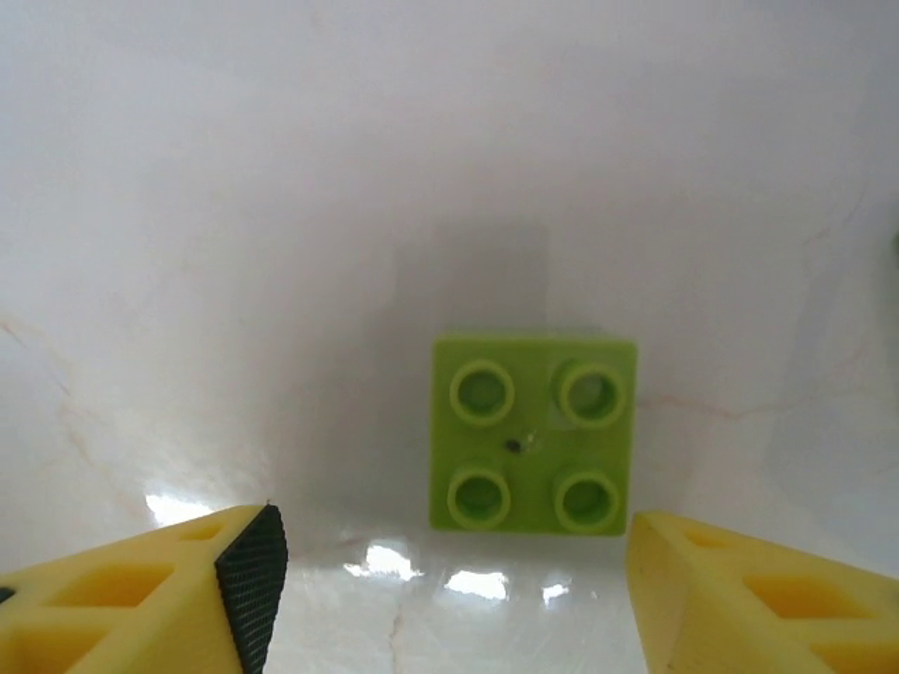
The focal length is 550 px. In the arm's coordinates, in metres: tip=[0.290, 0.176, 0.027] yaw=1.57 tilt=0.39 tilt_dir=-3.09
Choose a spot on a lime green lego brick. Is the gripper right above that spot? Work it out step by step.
Lime green lego brick: pixel (531, 413)
Spot straight below the gripper: (454, 534)
Error right in the picture ≈ 0.011 m
Error up in the picture ≈ 0.023 m
Picture right, in the arm's axes = (cos(yaw), sin(yaw)) = (cos(1.57), sin(1.57)) = (0.001, 1.000)
Picture up, in the arm's axes = (-sin(yaw), cos(yaw)) = (-1.000, 0.001)
Move = error right × picture right + error up × picture up = 0.011 × (0.001, 1.000) + 0.023 × (-1.000, 0.001) = (-0.023, 0.011) m
New position = tip + move = (0.290, 0.176) + (-0.023, 0.011) = (0.267, 0.187) m
Length of the move = √((-0.023)² + 0.011²) = 0.025 m
Lined up (within 0.02 m)? 0.025 ≥ 0.02, so no
